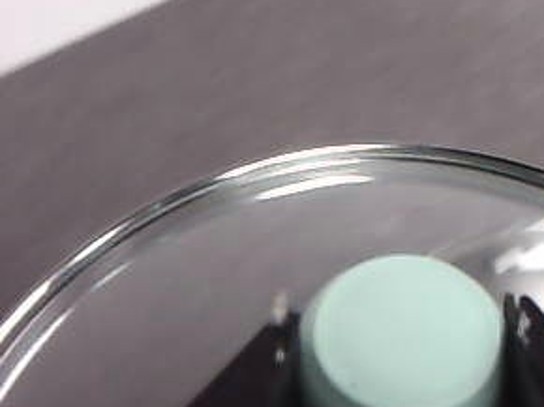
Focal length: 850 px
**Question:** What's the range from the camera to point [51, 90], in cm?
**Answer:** 60.5cm

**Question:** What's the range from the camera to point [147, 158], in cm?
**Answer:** 55.0cm

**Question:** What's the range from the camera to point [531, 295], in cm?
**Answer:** 16.8cm

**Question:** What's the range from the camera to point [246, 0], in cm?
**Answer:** 66.8cm

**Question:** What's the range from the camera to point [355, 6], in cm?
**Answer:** 65.3cm

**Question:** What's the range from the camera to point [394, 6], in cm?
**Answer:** 65.0cm

